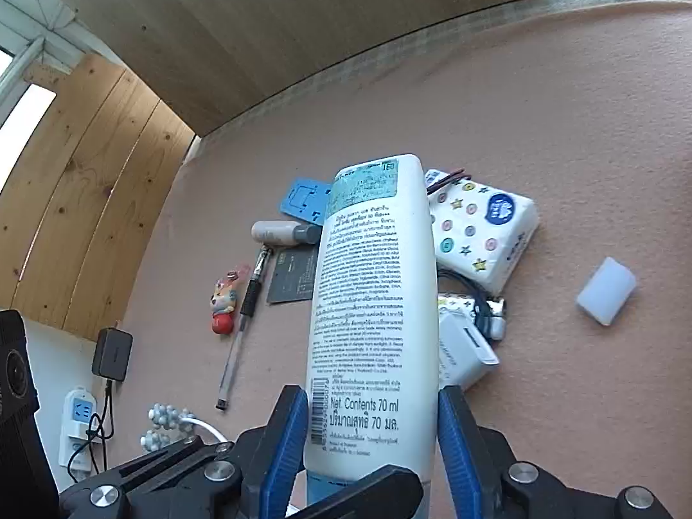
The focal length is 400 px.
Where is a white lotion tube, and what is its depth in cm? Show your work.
Location: (373, 345)
Endpoints: (308, 357), (437, 362)
Size in the image = √((437 - 308)² + (362 - 357)²) = 129 px
Physical size ≈ 3.7 cm
Distance = focal length · physical size / size in the image = 400 · 3.7 / 129 = 11.5 cm
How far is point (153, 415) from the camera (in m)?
0.294
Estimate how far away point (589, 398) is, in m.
0.167
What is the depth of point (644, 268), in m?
0.169
